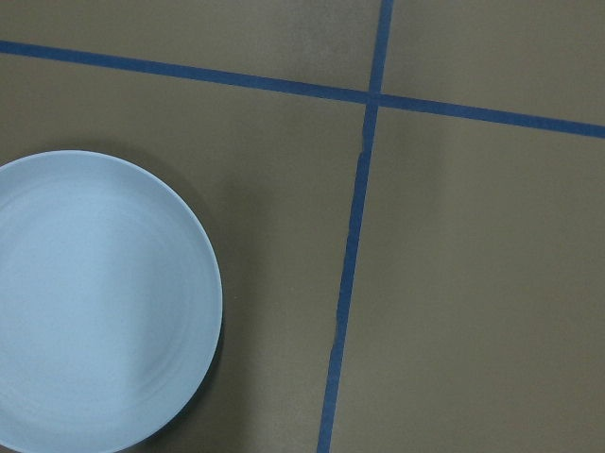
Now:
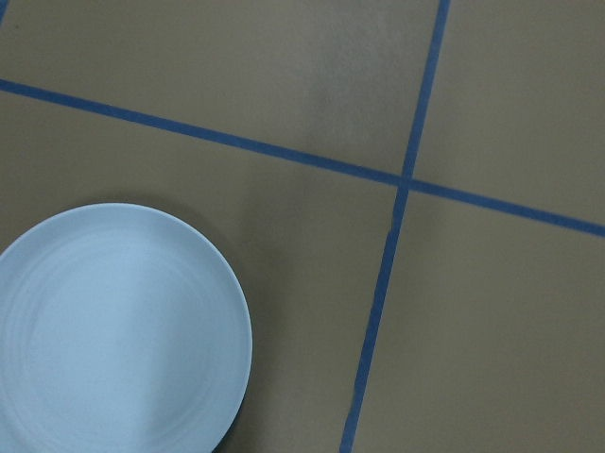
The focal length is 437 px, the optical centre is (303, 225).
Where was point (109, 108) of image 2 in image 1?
[44, 49]
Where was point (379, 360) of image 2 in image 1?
[360, 289]
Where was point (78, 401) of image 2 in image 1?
[55, 359]
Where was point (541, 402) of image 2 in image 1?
[532, 316]
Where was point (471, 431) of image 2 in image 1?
[460, 352]
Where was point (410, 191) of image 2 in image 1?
[379, 107]
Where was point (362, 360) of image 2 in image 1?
[342, 291]
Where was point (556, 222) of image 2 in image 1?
[540, 126]
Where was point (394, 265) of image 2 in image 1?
[368, 189]
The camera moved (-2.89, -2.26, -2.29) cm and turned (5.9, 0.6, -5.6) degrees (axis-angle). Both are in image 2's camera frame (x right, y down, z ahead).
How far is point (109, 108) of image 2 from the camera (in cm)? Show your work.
In image 1: (44, 49)
Lens distortion: small
With the camera's turn undone = (44, 49) rotated by (-5.9, -0.6, 5.6) degrees = (63, 75)
Disparity in x = 63 - 109 = -46 px
Pixels from centre = 63 - 303 = -240 px
Depth = (focal length * move right - pixels from centre * move ahead) / disparity = (437 * (-2.89) - (-240) * (-2.29)) / (-46) = (-1262.93 - 549.6) / (-46) = -1812.53 / (-46) = 39.4 cm
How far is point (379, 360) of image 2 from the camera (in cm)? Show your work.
In image 1: (360, 289)
Lens distortion: small
With the camera's turn undone = (360, 289) rotated by (-5.9, -0.6, 5.6) degrees = (348, 341)
Disparity in x = 348 - 379 = -31 px
Pixels from centre = 348 - 303 = 45 px
Depth = (focal length * move right - pixels from centre * move ahead) / disparity = (437 * (-2.89) - 45 * (-2.29)) / (-31) = (-1262.93 - (-103.05)) / (-31) = -1159.88 / (-31) = 37.4 cm
